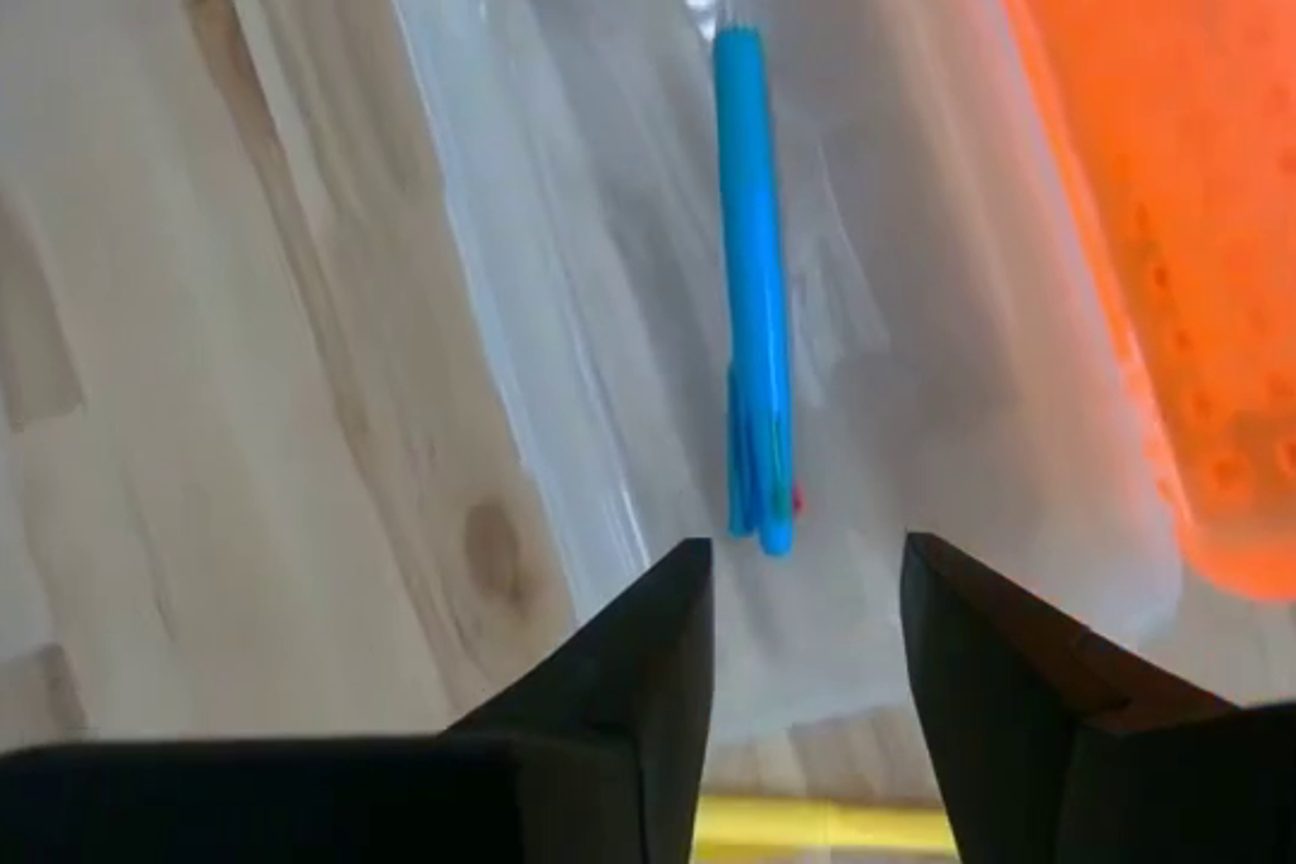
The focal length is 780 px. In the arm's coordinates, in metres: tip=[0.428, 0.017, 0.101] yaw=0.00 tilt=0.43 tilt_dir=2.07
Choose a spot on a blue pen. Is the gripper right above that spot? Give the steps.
Blue pen: pixel (759, 447)
Spot straight below the gripper: (849, 508)
Offset right in the image ≈ -0.021 m
Offset up in the image ≈ 0.016 m
Image right, in the arm's axes = (cos(yaw), sin(yaw)) = (cos(0.00), sin(0.00)) = (1.000, 0.000)
Image up, in the arm's axes = (-sin(yaw), cos(yaw)) = (0.000, 1.000)
Move = offset right * image right + offset up * image up = -0.021 * (1.000, 0.000) + 0.016 * (0.000, 1.000) = (-0.021, 0.016) m
New position = tip + move = (0.428, 0.017) + (-0.021, 0.016) = (0.407, 0.033) m
Length of the move = sqrt((-0.021)^2 + 0.016^2) = 0.026 m
Lined up (within 0.02 m)? 0.026 >= 0.02, so no
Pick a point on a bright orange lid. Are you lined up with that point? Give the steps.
Bright orange lid: pixel (1268, 121)
Spot straight below the gripper: (849, 508)
Offset right in the image ≈ 0.100 m
Offset up in the image ≈ 0.095 m
Image right, in the arm's axes = (cos(yaw), sin(yaw)) = (cos(0.00), sin(0.00)) = (1.000, 0.000)
Image up, in the arm's axes = (-sin(yaw), cos(yaw)) = (0.000, 1.000)
Move = offset right * image right + offset up * image up = 0.100 * (1.000, 0.000) + 0.095 * (0.000, 1.000) = (0.100, 0.095) m
New position = tip + move = (0.428, 0.017) + (0.100, 0.095) = (0.528, 0.112) m
Length of the move = sqrt(0.100^2 + 0.095^2) = 0.138 m
Lined up (within 0.02 m)? 0.138 >= 0.02, so no
